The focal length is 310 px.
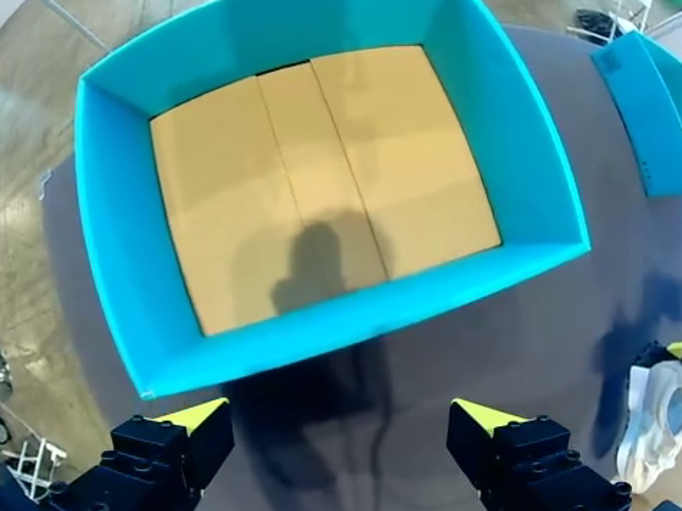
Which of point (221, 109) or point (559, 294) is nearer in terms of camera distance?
point (221, 109)

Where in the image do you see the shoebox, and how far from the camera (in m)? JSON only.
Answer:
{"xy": [115, 226], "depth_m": 0.203}

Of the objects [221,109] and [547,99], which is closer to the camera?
[221,109]

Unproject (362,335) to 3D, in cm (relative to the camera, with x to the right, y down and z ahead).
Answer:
(1.3, 4.8, 17.9)

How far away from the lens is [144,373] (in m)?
0.178

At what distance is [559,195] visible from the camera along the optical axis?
20.3cm

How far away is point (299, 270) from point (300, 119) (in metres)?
0.166

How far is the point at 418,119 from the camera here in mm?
318

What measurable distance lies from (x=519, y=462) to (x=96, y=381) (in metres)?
0.477

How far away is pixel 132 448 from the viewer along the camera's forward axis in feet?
0.188

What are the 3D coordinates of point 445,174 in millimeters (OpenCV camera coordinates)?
(116, -93, 319)

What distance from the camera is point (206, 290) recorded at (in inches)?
12.05

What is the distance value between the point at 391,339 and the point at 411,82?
303 mm

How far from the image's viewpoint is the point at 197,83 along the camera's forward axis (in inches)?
10.93

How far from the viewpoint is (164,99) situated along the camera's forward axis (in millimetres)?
276

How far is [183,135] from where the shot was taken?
0.303 metres

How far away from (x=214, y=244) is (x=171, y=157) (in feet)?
0.401

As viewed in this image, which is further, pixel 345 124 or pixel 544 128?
pixel 345 124
